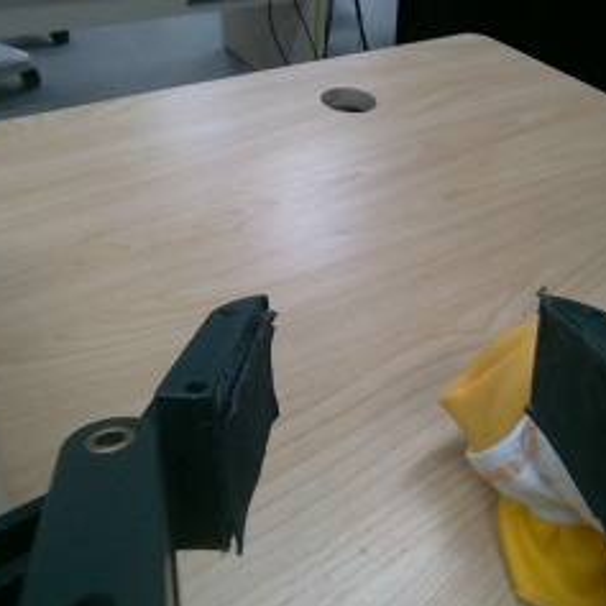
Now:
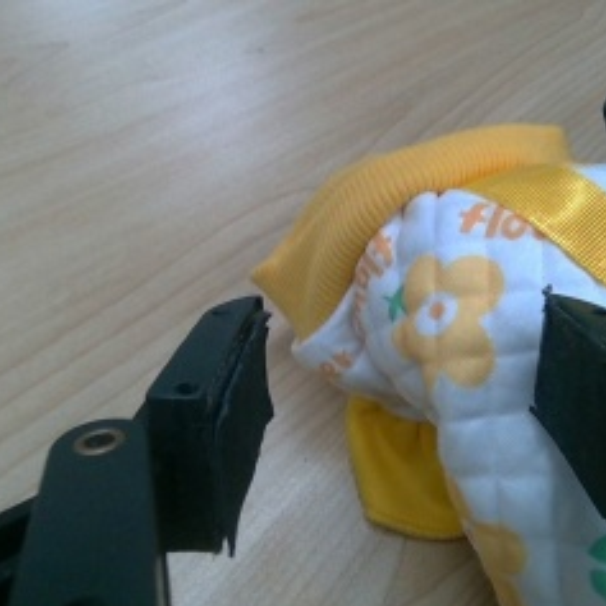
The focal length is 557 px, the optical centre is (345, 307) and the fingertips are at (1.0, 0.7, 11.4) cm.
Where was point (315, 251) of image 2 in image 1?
[502, 386]
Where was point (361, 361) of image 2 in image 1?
[528, 469]
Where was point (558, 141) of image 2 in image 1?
out of view
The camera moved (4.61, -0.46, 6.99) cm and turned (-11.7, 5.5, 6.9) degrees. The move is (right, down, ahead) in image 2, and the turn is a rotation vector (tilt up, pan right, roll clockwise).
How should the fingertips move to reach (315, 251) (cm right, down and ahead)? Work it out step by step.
Same point in image 1: (502, 386)
Lens distortion: small
Without the rotation = (502, 386) rotated by (11.7, -5.5, -6.9) degrees = (446, 256)
Disparity in x = 446 - 315 = 131 px
Pixels from centre = 446 - 345 = 101 px
Depth = (focal length × move right - pixels from centre × move ahead) / disparity = (557 × 4.61 - 101 × 6.99) / 131 = (2567.77 - 705.99) / 131 = 1861.78 / 131 = 14.2 cm
Right of the camera = (x - centre x) × depth / focal length = (315 - 345) × 14.2 / 557 = -0.8 cm
Down from the camera = (y - centre y) × depth / focal length = (251 - 307) × 14.2 / 557 = -1.4 cm
Offset = (right, down, depth) - fingertips = (-0.8, -1.4, 14.2) - (1.0, 0.7, 11.4) = (-1.8, -2.1, 2.8) cm
Between the fingers? no
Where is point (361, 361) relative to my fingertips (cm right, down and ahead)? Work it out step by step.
Same point in image 1: (528, 469)
Lens distortion: small
Without the rotation = (528, 469) rotated by (11.7, -5.5, -6.9) degrees = (476, 330)
Disparity in x = 476 - 361 = 115 px
Pixels from centre = 476 - 345 = 131 px
Depth = (focal length × move right - pixels from centre × move ahead) / disparity = (557 × 4.61 - 131 × 6.99) / 115 = (2567.77 - 915.69) / 115 = 1652.08 / 115 = 14.4 cm
Right of the camera = (x - centre x) × depth / focal length = (361 - 345) × 14.4 / 557 = 0.4 cm
Down from the camera = (y - centre y) × depth / focal length = (361 - 307) × 14.4 / 557 = 1.4 cm
Offset = (right, down, depth) - fingertips = (0.4, 1.4, 14.4) - (1.0, 0.7, 11.4) = (-0.6, 0.7, 3.0) cm
Between the fingers? no
